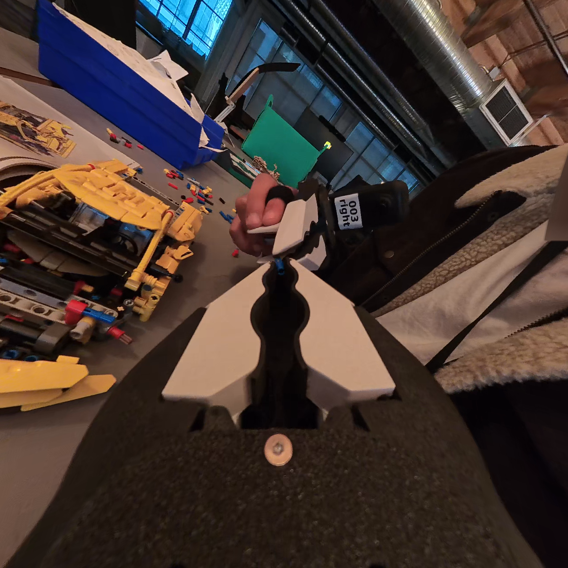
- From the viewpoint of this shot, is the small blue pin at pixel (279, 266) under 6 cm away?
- No
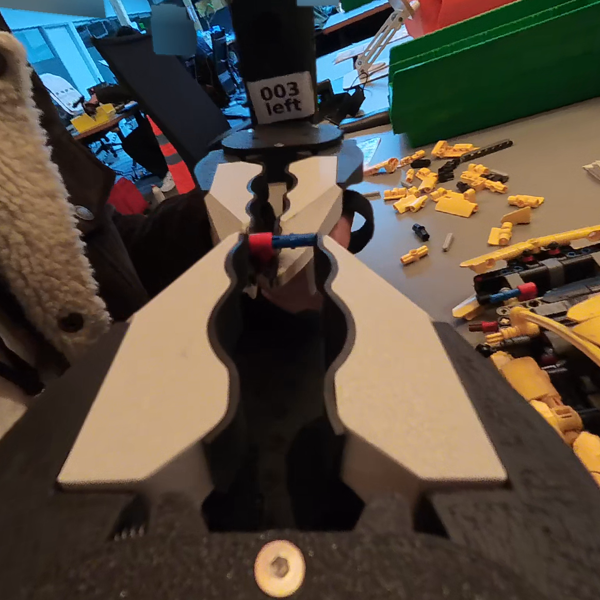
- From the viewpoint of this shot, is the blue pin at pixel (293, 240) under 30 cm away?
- Yes
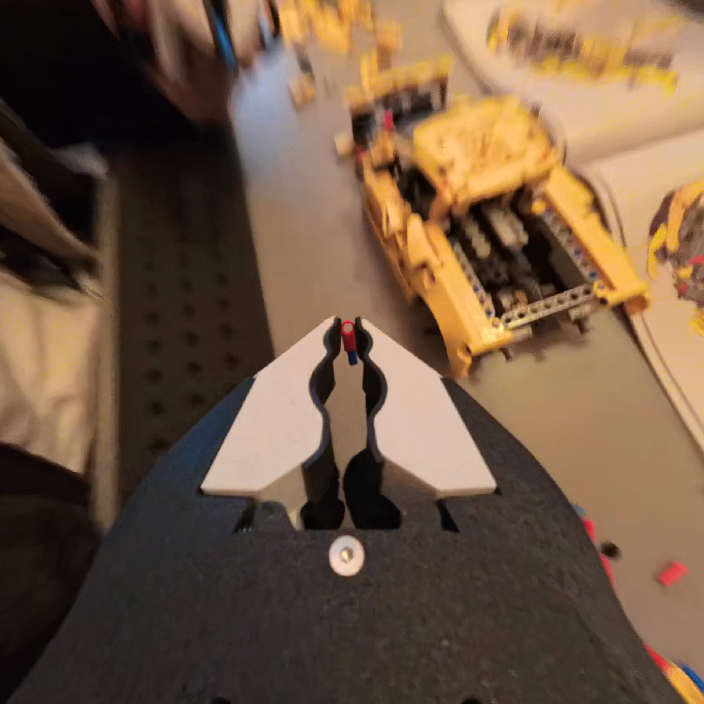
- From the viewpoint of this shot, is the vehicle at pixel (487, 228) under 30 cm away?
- Yes
